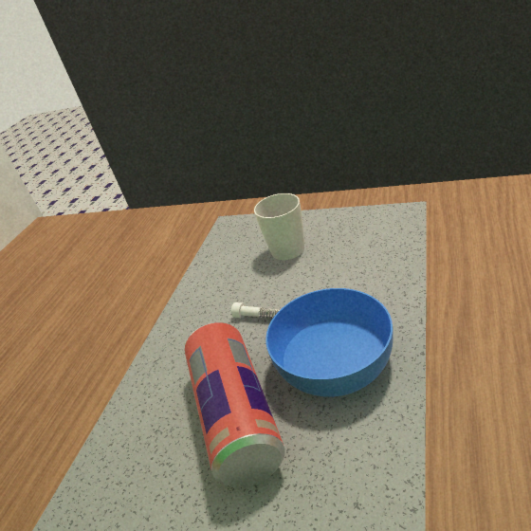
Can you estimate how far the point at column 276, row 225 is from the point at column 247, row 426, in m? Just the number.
0.255
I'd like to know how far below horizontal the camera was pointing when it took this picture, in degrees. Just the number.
35
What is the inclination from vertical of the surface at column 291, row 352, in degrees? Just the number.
90
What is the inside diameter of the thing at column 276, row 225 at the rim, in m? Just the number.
0.050
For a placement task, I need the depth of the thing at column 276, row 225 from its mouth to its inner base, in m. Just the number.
0.060
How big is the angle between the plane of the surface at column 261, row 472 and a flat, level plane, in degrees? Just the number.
90
